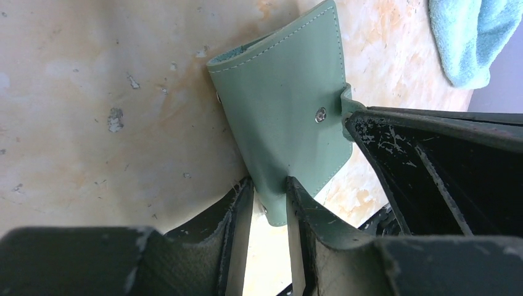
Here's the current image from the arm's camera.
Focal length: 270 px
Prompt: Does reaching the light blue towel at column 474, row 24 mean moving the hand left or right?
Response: Right

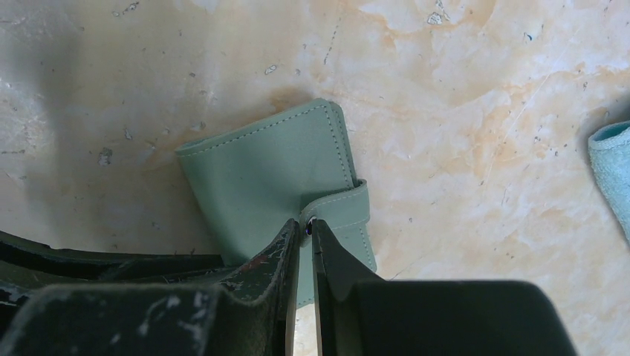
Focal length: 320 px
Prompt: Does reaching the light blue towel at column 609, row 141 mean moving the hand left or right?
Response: Right

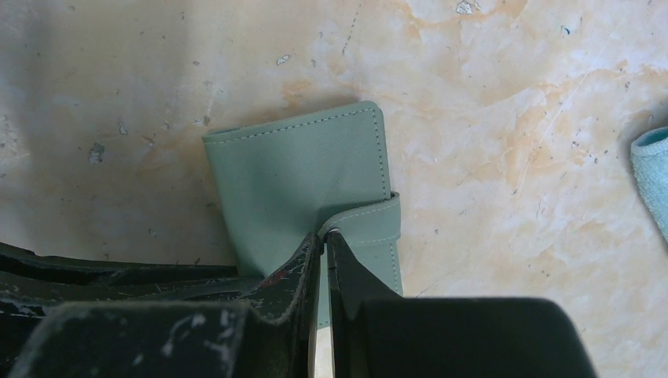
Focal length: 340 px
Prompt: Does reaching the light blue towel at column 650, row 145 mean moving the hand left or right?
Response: Right

